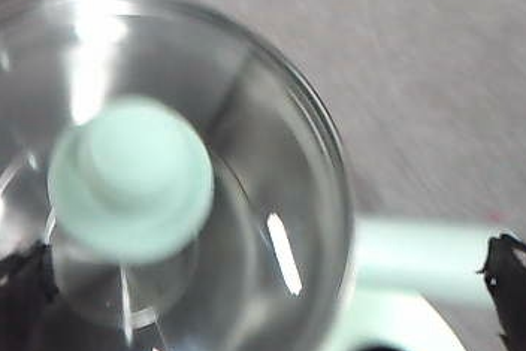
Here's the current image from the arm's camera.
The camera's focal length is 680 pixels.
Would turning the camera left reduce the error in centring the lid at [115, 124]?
Yes.
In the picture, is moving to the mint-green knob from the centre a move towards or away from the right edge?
Away from.
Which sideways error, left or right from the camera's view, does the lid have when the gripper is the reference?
Left.
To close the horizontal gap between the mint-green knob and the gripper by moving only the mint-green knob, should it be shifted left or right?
Right.
